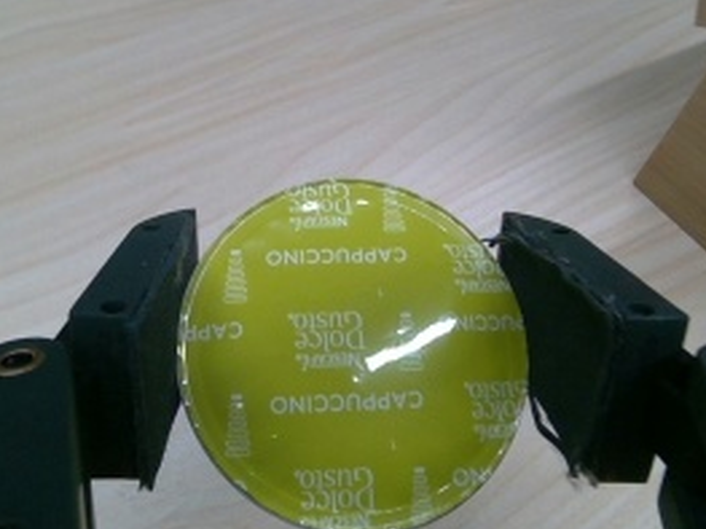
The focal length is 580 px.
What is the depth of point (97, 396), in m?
0.07
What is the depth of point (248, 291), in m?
0.08
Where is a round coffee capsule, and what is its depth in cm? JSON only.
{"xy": [353, 337], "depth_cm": 7.6}
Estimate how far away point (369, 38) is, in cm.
29.2
